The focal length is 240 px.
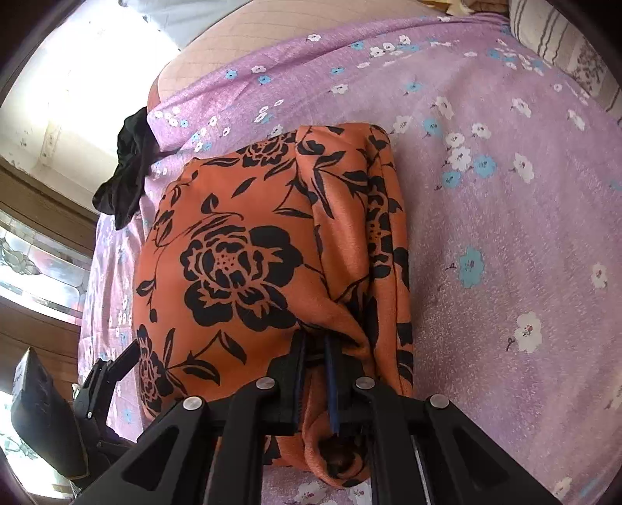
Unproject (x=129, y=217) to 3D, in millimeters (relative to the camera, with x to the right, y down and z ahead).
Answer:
(-444, -135, 433)

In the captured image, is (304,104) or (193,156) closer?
(304,104)

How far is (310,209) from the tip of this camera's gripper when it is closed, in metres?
0.073

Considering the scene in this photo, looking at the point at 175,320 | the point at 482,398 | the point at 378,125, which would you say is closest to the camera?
the point at 482,398

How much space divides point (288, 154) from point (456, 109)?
16.3 cm

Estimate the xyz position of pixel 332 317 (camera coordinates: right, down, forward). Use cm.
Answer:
(0.8, 2.0, 10.8)

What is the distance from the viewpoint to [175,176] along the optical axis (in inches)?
14.80

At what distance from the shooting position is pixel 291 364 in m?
0.092

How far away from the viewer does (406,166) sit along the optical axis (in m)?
0.161

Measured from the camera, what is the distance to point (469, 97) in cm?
14.7

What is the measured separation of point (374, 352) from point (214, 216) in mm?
136

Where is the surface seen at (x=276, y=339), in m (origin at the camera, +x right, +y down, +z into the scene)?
(-0.020, 0.033, 0.118)

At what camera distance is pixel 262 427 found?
64mm

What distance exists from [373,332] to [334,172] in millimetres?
89

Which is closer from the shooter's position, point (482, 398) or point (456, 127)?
point (482, 398)

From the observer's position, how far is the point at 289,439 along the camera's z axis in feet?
0.318

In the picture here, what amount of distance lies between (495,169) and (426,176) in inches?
2.26

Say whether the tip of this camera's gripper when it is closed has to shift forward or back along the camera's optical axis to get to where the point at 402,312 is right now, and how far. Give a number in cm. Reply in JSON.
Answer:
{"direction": "back", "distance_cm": 2.0}

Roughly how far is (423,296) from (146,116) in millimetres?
730

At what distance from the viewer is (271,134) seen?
265mm

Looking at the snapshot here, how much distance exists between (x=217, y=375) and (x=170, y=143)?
0.573 meters

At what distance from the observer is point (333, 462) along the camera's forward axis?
81 millimetres

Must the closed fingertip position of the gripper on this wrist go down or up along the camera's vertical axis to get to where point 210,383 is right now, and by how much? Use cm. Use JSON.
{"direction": "down", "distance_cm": 2.9}

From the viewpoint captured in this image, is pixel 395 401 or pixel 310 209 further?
pixel 310 209

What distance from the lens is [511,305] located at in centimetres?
10.4

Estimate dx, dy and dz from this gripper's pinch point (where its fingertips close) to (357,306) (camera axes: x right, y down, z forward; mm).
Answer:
(20, -20, -15)

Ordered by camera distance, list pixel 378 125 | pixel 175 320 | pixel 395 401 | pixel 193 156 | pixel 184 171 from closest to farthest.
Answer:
pixel 395 401 < pixel 175 320 < pixel 378 125 < pixel 184 171 < pixel 193 156
